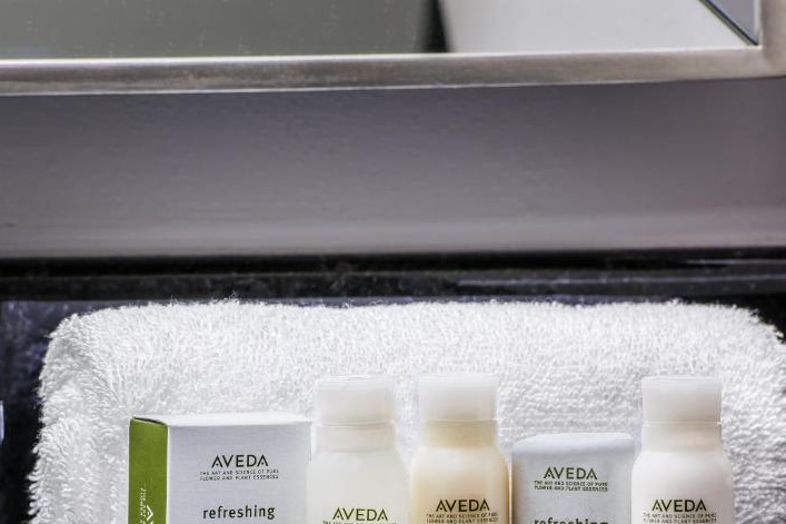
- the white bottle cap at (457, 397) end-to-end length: 0.8 inches
